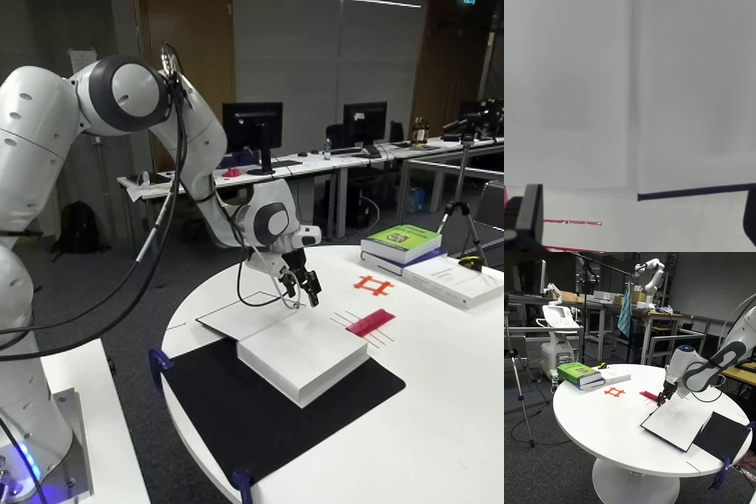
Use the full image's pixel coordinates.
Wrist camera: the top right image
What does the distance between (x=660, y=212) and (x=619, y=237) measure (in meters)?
0.038

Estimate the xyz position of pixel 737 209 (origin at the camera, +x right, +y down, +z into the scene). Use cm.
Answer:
(6.9, 5.5, 25.5)

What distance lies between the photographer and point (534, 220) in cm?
12.1

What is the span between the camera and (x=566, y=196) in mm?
254

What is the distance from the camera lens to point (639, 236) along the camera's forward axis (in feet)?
0.887

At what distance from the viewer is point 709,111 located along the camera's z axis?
0.207 m

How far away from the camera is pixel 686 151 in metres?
0.217

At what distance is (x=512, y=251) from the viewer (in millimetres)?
101

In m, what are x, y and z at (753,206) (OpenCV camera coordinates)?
(0.051, 0.034, 0.164)

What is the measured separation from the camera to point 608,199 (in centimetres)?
25.4

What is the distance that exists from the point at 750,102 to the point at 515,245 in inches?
5.95

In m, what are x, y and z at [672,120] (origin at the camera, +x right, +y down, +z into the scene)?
(0.021, -0.003, 0.204)

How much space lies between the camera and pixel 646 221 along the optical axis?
10.37 inches

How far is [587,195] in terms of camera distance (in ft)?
0.831
